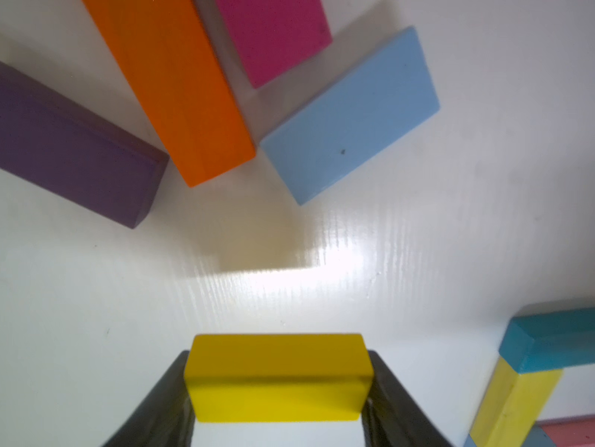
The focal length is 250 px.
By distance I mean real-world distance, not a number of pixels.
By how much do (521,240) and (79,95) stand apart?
204 mm

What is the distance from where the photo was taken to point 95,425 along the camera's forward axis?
15.8 centimetres

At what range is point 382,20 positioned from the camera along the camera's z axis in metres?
0.087

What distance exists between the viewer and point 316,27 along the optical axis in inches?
2.94

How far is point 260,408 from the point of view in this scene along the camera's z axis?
0.081 m

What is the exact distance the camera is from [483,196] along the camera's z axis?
0.121 m

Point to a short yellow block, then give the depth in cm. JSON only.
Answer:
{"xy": [279, 380], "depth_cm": 7.5}

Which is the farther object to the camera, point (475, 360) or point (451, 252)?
point (475, 360)

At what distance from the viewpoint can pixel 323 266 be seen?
0.128 meters

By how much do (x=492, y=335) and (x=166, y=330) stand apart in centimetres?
19.7

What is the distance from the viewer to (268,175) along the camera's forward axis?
10.5cm

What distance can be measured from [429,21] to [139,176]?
0.371ft

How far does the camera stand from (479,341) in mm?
167

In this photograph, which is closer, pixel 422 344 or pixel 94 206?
pixel 94 206

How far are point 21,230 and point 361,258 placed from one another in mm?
155

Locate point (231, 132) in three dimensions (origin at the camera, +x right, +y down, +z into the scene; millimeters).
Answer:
(-23, -29, 83)

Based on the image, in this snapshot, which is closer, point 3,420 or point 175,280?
point 175,280

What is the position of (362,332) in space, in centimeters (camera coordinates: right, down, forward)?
(3.8, 6.0, 15.2)
